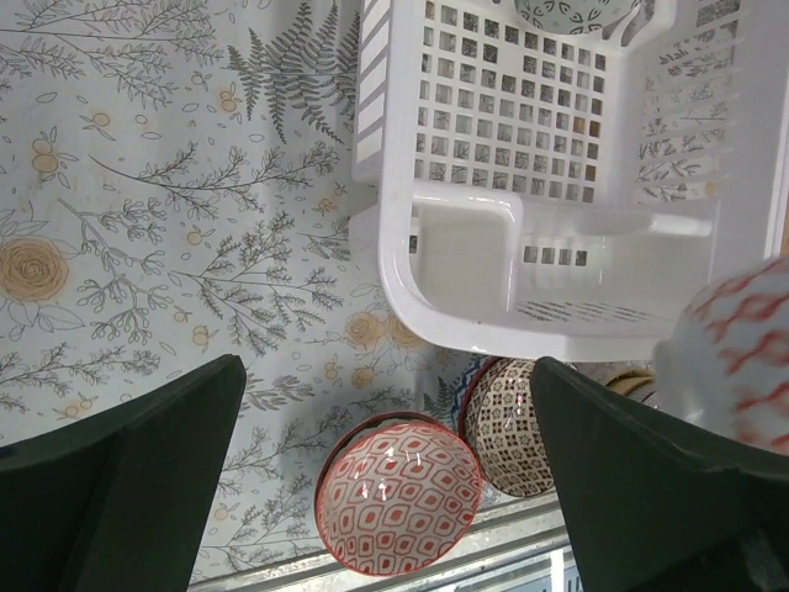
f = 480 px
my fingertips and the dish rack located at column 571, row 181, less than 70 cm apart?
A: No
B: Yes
B: Yes
